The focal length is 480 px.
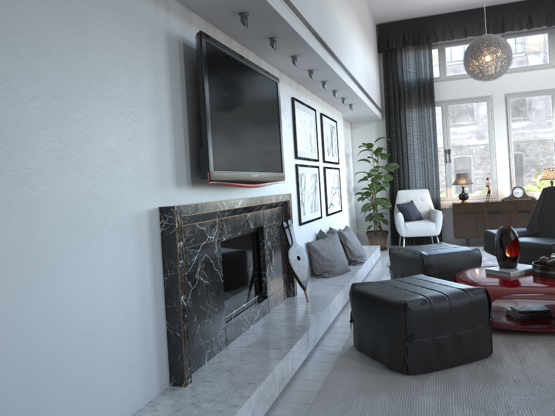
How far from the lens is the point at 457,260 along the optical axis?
3.88m

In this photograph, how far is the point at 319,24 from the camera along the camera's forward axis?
11.3ft

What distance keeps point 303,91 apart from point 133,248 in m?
2.92

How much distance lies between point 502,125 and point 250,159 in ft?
17.1

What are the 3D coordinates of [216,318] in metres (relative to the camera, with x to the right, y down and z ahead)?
(-0.31, 0.65, 2.43)

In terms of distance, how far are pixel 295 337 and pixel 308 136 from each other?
2.25m

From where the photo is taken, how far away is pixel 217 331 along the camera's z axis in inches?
95.6

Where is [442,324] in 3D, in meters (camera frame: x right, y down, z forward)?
(0.83, 0.68, 2.41)

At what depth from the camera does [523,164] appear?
263 inches

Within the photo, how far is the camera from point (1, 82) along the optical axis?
1.33 m

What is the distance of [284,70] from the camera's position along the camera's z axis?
149 inches

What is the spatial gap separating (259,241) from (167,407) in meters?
1.45

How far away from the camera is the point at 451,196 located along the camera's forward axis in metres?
6.96

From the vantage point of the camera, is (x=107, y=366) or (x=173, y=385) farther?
(x=173, y=385)

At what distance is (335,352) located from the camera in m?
2.77

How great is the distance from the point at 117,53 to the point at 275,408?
162cm

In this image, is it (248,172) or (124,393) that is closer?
(124,393)

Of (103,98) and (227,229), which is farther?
(227,229)

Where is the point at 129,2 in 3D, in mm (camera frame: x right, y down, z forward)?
(-594, -745, 1925)

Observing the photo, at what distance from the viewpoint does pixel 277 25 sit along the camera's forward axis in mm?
2728

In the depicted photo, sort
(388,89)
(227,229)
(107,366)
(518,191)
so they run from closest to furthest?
(107,366)
(227,229)
(518,191)
(388,89)

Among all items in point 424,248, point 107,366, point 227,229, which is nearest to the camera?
point 107,366

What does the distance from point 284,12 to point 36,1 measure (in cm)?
145
